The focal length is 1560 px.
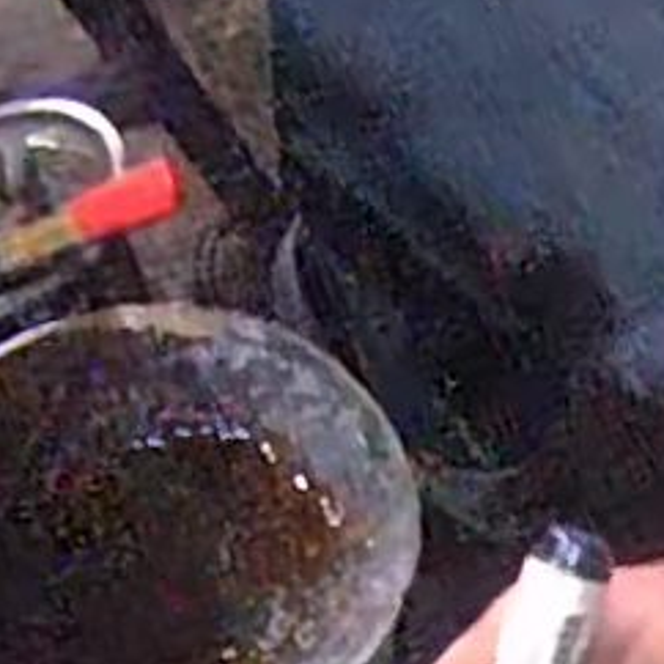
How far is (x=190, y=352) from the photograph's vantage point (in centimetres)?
42.3

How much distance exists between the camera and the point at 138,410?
0.431m

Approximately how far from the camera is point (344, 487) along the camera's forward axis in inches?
16.38

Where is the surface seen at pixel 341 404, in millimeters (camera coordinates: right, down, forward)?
(3, 19, 414)

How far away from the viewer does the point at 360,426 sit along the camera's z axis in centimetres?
41.1

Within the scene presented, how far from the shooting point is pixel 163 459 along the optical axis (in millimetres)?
429

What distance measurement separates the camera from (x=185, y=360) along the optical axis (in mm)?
426

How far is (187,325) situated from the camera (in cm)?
41.4

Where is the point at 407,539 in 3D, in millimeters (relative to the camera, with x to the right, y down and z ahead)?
(19, 53, 395)

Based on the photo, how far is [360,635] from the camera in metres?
0.382

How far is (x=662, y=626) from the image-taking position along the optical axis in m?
0.309

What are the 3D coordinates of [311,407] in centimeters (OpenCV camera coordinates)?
(-0.5, 2.0, 41.9)
